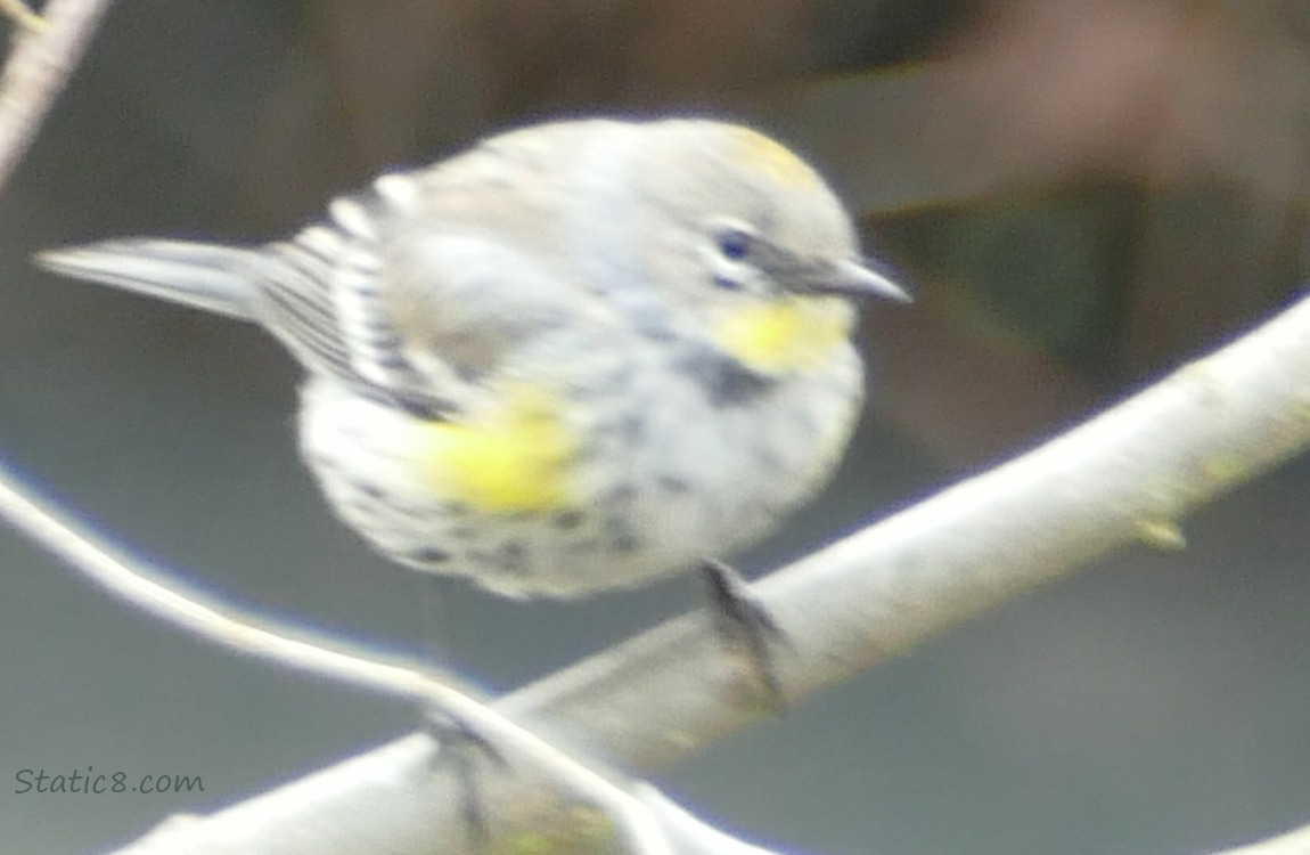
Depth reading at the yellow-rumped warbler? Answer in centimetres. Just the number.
27.1

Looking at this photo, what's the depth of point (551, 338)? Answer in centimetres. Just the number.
27.2

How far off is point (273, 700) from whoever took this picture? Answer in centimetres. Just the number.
33.6

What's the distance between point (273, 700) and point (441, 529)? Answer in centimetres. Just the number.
7.3

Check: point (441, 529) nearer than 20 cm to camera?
no

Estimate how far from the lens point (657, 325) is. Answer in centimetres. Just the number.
26.6

